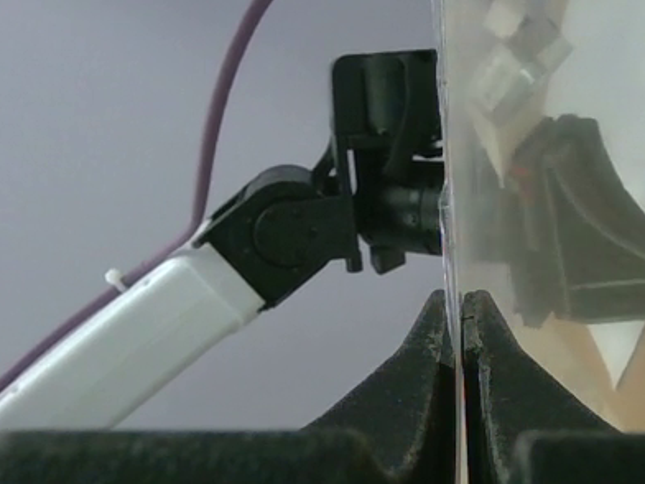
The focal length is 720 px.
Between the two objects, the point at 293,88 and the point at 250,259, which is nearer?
the point at 250,259

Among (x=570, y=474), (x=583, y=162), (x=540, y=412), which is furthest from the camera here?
(x=583, y=162)

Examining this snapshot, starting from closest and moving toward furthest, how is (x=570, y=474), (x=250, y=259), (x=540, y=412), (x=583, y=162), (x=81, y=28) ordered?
(x=570, y=474) → (x=540, y=412) → (x=583, y=162) → (x=250, y=259) → (x=81, y=28)

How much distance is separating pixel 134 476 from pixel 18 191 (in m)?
0.766

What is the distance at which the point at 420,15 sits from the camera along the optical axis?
0.733 meters

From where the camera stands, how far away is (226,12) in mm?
731

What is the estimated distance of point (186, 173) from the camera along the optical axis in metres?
0.751

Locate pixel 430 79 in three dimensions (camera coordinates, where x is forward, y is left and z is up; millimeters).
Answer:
(389, -60, 89)

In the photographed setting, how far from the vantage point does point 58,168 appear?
747mm

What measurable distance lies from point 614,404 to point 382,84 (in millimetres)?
265

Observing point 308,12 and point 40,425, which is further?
point 308,12

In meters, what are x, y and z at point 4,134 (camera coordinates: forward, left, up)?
(0.741, 0.292, 0.102)

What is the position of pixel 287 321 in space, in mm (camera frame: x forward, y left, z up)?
(777, 33, -84)

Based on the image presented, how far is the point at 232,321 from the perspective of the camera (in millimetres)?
416

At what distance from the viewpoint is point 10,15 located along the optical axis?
727 mm

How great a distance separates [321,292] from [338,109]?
39.1 cm

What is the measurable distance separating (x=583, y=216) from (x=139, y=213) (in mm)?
519

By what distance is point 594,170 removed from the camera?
0.342 metres

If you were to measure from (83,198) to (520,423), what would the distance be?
2.366 feet

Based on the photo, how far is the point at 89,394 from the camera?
0.423m

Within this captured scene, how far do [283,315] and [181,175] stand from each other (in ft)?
0.575

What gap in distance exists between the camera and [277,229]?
0.401m

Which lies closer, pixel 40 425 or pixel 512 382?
pixel 512 382
